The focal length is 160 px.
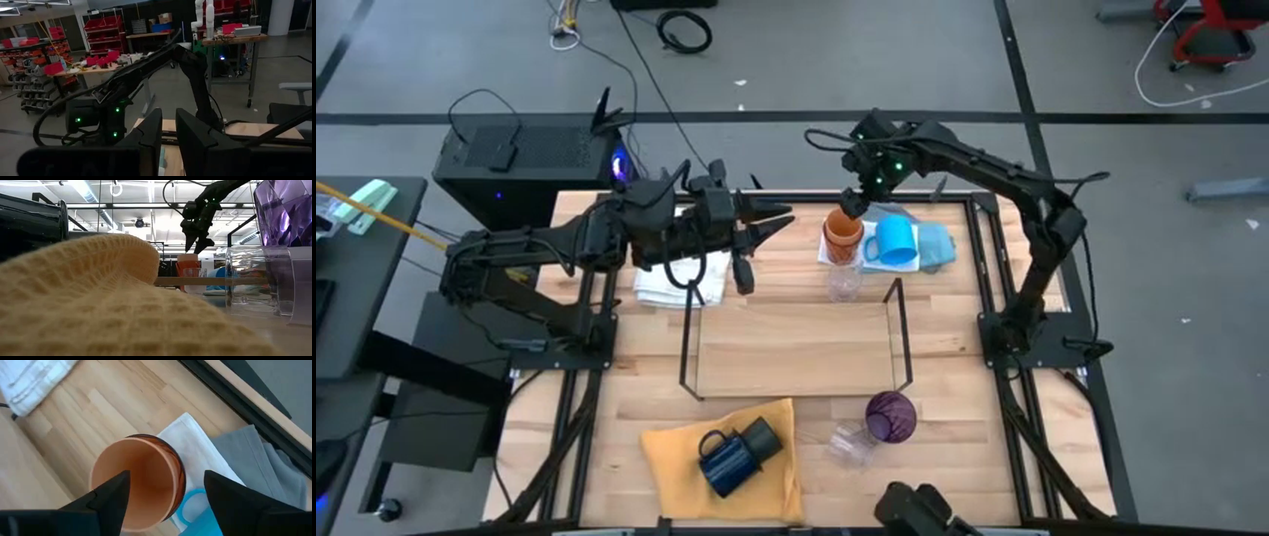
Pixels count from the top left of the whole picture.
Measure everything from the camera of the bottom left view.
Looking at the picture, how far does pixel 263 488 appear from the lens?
8.59 inches

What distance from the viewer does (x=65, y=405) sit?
0.314 meters

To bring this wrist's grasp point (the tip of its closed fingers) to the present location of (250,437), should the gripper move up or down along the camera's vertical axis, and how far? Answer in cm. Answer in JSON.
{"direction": "up", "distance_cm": 3.5}

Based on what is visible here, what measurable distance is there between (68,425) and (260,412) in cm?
33.3

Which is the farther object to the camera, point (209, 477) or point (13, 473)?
point (13, 473)

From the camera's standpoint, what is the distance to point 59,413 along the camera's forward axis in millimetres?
318

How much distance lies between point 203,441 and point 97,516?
20.3cm

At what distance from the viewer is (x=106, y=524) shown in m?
0.066

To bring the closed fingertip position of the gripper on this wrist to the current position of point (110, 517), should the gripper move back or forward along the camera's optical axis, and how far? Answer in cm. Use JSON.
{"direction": "back", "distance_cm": 3.9}

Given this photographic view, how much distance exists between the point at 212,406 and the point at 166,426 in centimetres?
7.9

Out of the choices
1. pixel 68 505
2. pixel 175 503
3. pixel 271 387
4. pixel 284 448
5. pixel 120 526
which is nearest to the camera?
pixel 68 505

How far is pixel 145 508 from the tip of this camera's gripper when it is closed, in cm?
6.5

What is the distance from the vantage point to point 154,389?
0.270 metres

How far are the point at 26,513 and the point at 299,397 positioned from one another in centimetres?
33.5

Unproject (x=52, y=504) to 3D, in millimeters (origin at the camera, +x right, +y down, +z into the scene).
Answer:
(-178, 95, 270)

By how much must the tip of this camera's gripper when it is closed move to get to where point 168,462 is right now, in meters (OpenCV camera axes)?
(0.000, -0.009, 0.009)

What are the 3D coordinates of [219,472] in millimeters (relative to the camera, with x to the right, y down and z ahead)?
(92, 33, 223)

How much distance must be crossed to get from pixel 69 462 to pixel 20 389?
0.588 feet

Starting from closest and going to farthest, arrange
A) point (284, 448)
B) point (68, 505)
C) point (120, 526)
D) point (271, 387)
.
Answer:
point (68, 505) → point (120, 526) → point (284, 448) → point (271, 387)

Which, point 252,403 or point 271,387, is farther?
point 271,387

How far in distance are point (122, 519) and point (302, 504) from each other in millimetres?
252

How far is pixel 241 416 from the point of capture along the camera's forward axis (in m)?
0.233

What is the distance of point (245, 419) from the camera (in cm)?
23.0

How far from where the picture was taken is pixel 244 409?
8.69 inches

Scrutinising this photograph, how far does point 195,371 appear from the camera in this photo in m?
0.241

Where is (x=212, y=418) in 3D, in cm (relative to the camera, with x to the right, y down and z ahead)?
(9.0, -4.8, 24.6)

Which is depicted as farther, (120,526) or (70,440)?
(70,440)
